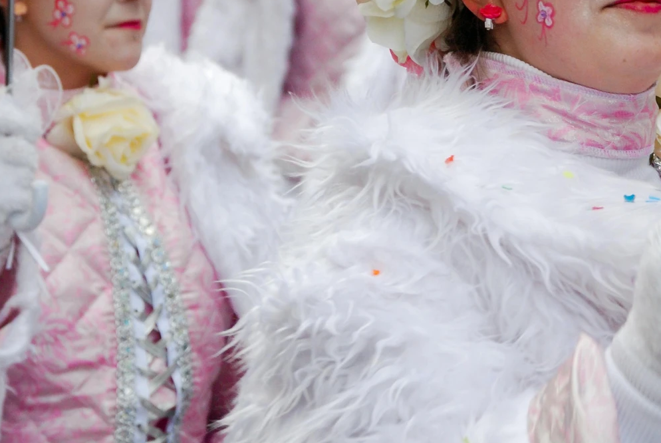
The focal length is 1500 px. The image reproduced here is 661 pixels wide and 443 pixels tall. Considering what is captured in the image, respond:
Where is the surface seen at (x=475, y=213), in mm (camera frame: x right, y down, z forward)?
(176, -9, 1823)

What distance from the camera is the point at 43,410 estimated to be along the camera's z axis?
280cm

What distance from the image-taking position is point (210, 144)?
3107mm

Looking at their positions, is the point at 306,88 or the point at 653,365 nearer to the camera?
the point at 653,365

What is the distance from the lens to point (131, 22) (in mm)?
3013

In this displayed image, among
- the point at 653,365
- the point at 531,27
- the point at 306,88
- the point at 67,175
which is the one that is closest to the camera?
the point at 653,365

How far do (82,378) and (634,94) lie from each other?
1.27 m

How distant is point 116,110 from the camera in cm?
296

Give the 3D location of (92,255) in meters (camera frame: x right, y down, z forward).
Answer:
(-0.45, 0.06, 2.87)

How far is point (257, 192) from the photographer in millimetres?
3144

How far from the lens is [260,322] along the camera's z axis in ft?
6.49

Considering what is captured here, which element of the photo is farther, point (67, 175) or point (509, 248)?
point (67, 175)

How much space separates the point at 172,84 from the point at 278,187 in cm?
31

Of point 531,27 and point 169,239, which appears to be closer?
point 531,27

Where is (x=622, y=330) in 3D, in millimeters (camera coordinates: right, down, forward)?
(318, 119, 1639)

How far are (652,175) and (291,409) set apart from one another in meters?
0.62

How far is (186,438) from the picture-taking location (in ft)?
9.54

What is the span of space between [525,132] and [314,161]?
36cm

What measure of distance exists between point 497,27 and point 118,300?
3.55ft

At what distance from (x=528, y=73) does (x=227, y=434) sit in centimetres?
66

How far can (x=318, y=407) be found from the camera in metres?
1.85

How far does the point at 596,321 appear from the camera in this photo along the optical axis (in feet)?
6.06

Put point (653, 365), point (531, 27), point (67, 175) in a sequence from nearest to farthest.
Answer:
point (653, 365) → point (531, 27) → point (67, 175)
